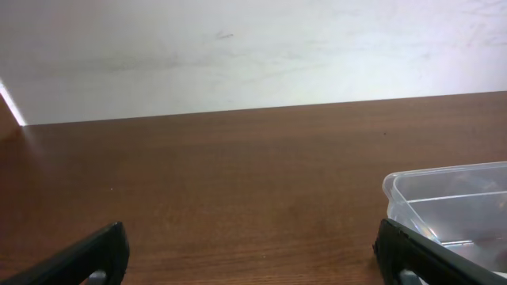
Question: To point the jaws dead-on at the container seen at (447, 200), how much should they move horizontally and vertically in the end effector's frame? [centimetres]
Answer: 18.7 cm to the right / 8.5 cm down

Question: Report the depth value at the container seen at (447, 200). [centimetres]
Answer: 24.5 cm

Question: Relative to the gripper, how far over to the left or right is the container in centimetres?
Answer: 18.7 cm to the right

